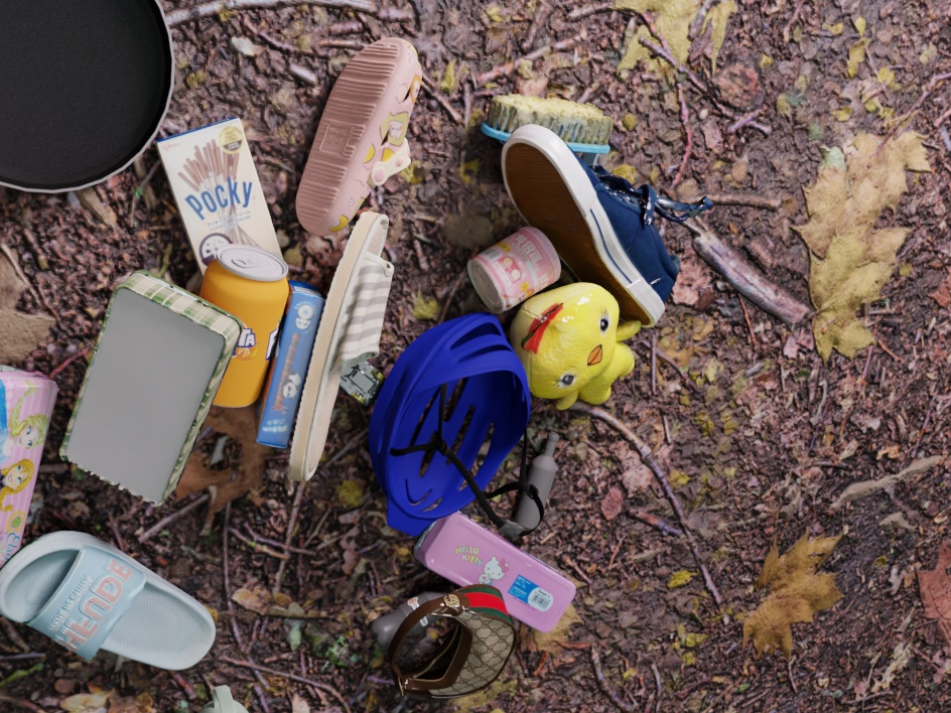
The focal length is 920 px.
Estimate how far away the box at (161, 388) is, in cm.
84.5
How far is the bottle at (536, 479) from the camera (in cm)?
107.0
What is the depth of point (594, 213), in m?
0.895
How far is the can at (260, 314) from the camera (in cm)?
87.1
